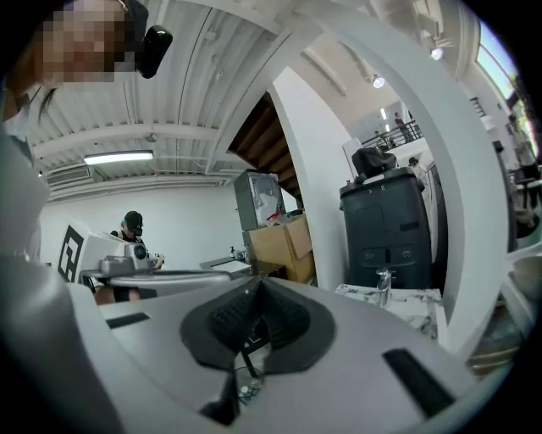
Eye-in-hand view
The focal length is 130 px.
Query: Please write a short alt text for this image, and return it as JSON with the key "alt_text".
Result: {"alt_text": "Fisheye view of a bright white indoor workspace with grey equipment in the foreground and people nearby"}
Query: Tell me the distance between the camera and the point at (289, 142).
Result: Around 0.99 m.
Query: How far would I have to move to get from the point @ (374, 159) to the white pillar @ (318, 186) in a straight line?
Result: Around 0.45 m.
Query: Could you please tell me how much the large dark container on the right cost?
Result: I'm sorry, but the photo doesn't show what it cost.
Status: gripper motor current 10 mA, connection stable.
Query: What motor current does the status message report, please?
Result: 10 mA
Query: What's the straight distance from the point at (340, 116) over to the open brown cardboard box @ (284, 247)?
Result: Around 5.50 m.
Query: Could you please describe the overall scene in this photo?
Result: This is a wide, fisheye view of a bright indoor space with a white ribbed ceiling and white walls. A grey piece of equipment fills the foreground, with people, a cardboard box and a large dark container beyond it. One person leans in at the upper left, with their face pixelated.
